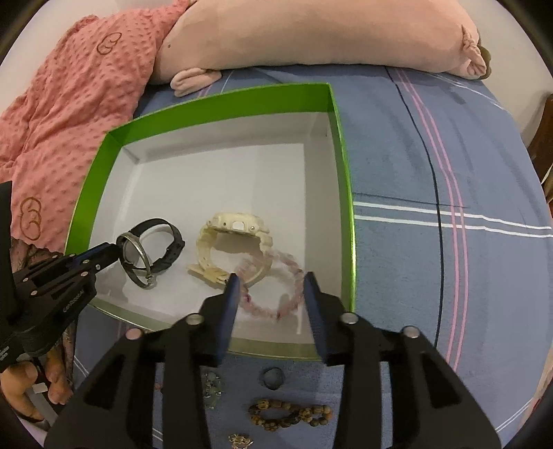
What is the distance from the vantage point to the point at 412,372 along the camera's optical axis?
0.149ft

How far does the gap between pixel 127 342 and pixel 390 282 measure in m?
0.188

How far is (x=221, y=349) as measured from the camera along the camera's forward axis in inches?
2.65

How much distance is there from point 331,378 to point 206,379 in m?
0.114

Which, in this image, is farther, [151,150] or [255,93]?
[151,150]

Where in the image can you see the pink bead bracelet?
(273, 287)

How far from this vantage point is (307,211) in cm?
19.3

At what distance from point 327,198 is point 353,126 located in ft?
0.350

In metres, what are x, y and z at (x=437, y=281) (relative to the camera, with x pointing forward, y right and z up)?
(0.150, 0.153, -0.052)

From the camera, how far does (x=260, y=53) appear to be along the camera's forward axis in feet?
0.812

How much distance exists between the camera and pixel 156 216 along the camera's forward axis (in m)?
0.222

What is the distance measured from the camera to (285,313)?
16.6cm

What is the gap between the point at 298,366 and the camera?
15.0 centimetres

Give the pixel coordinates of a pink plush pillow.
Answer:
(311, 38)

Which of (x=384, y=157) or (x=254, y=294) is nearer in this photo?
(x=254, y=294)

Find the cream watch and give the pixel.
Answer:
(232, 238)

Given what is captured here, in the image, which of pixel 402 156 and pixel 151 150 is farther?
pixel 151 150

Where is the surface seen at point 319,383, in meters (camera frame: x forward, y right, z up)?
(0.142, 0.039, -0.134)

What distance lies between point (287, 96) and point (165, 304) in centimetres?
23.4

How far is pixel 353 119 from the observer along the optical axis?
0.735ft
